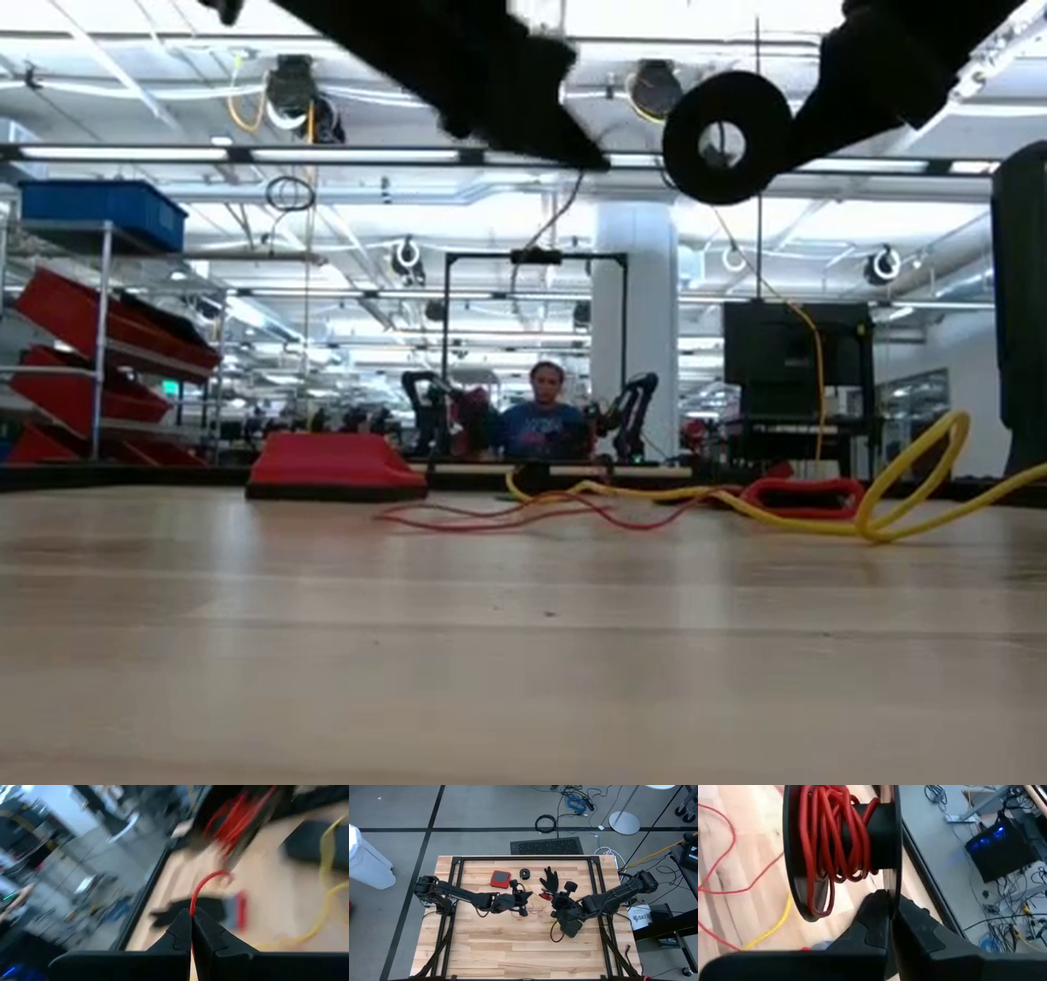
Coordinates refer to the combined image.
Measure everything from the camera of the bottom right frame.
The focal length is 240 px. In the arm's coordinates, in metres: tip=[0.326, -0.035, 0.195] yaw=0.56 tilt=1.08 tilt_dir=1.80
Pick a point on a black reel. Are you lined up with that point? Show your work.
Black reel: at (845, 837)
Spot straight below the gripper: (778, 974)
Error right in the picture ≈ -0.029 m (as if seen from straight overhead; perspective puts the point's pixel right of the landing spot)
Error up in the picture ≈ 0.018 m
Picture right, in the arm's axes = (cos(yaw), sin(yaw)) = (cos(0.56), sin(0.56)) = (0.847, 0.531)
Picture up, in the arm's axes = (-sin(yaw), cos(yaw)) = (-0.531, 0.847)
Move = error right × picture right + error up × picture up = -0.029 × (0.847, 0.531) + 0.018 × (-0.531, 0.847) = (-0.034, 0.000) m
New position = tip + move = (0.326, -0.035) + (-0.034, 0.000) = (0.292, -0.035) m
Distance to move = √((-0.034)² + 0.000²) = 0.034 m
Lined up (within 0.02 m)? 0.034 ≥ 0.02, so no
